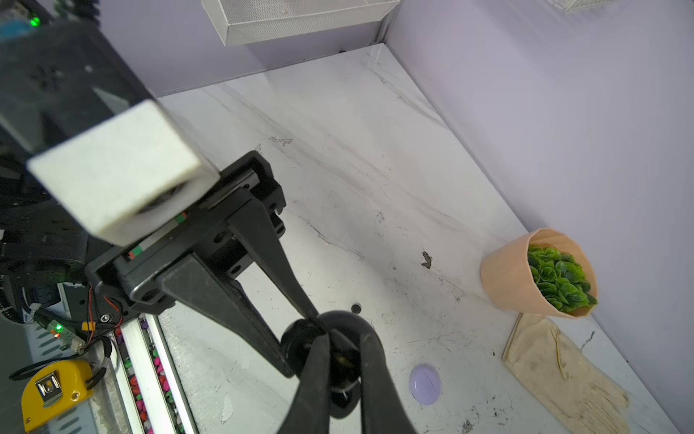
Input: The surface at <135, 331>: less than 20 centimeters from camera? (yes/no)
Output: no
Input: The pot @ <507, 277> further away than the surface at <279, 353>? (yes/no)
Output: yes
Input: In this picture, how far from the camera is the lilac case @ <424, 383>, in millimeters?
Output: 384 millimeters
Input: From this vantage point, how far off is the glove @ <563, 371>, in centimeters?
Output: 45.6 centimeters
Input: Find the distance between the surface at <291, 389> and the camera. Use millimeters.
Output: 356 millimeters
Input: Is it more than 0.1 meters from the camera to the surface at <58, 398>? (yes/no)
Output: yes
